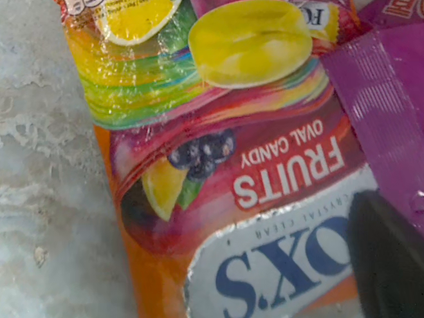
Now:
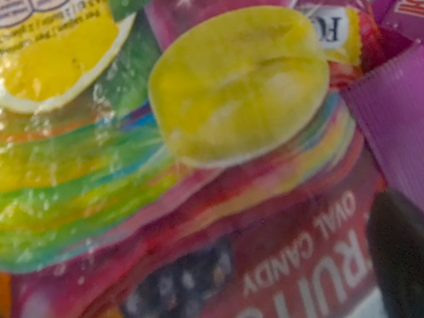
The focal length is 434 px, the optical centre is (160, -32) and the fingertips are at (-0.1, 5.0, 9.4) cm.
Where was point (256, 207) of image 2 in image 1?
[251, 115]
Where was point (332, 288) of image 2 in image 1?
[301, 176]
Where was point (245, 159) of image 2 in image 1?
[246, 86]
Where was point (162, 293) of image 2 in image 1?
[192, 155]
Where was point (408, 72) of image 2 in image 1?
[368, 48]
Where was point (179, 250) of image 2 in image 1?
[202, 131]
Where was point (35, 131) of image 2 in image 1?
[125, 55]
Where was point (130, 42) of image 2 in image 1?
[179, 12]
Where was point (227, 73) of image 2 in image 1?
[237, 35]
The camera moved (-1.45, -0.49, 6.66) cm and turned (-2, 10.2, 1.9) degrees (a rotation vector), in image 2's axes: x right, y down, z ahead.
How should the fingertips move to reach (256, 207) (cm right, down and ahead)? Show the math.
Match in image 1: (251, 115)
Lens distortion: small
With the camera's turn undone = (251, 115) rotated by (2, -10.2, -1.9) degrees = (176, 94)
Parallax in y = 94 - 207 = -113 px
Pixels from centre = 94 - (-32) = 126 px
Depth = (focal length × move down - pixels from centre × move ahead) / parallax = (434 × (-0.49) - 126 × 6.66) / (-113) = (-212.66 - 839.16) / (-113) = -1051.82 / (-113) = 9.3 cm
Right of the camera ≈ 2.1 cm
Down from the camera ≈ 4.8 cm
From the fingertips = (right, down, depth) - fingertips = (2.1, 4.8, 9.3) - (-0.1, 5.0, 9.4) = (2.2, -0.2, -0.1) cm
Between the fingers? maybe
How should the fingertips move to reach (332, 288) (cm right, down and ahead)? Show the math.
Match in image 1: (301, 176)
Lens distortion: small
With the camera's turn undone = (301, 176) rotated by (2, -10.2, -1.9) degrees = (224, 146)
Parallax in y = 146 - 288 = -142 px
Pixels from centre = 146 - (-32) = 178 px
Depth = (focal length × move down - pixels from centre × move ahead) / parallax = (434 × (-0.49) - 178 × 6.66) / (-142) = (-212.66 - 1185.48) / (-142) = -1398.14 / (-142) = 9.8 cm
Right of the camera ≈ 4.0 cm
Down from the camera ≈ 6.8 cm
From the fingertips = (right, down, depth) - fingertips = (4.0, 6.8, 9.8) - (-0.1, 5.0, 9.4) = (4.1, 1.8, 0.4) cm
Between the fingers? maybe
